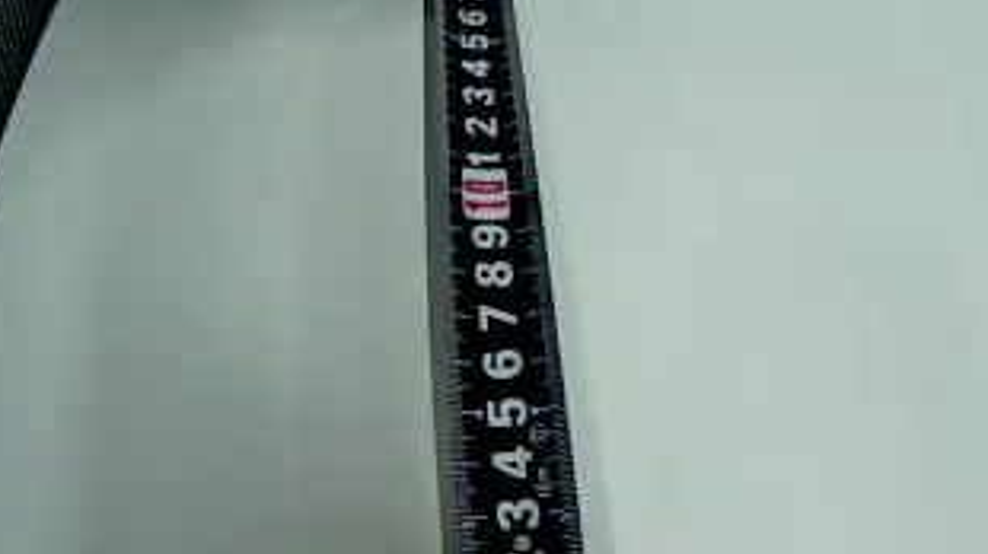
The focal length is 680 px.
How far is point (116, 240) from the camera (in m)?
0.163
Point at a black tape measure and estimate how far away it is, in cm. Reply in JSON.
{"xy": [511, 495], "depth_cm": 12.3}
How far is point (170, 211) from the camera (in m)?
0.165
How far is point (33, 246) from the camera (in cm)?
16.5
